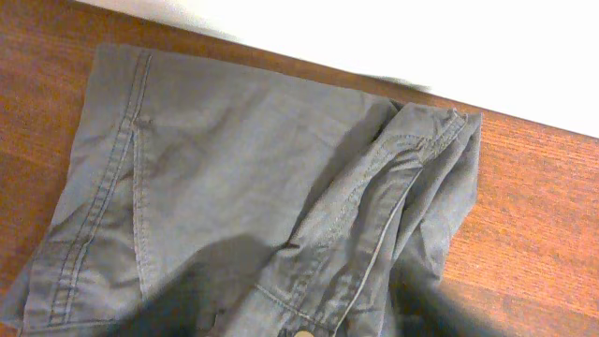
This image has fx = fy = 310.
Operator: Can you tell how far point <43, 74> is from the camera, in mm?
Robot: It's about 265 mm away.
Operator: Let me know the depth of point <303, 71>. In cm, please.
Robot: I'd say 26.6 cm.
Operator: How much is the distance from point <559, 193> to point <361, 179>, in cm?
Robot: I get 18.3 cm.
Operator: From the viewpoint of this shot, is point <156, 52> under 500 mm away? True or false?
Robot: true
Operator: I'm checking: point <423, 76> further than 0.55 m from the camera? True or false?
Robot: false
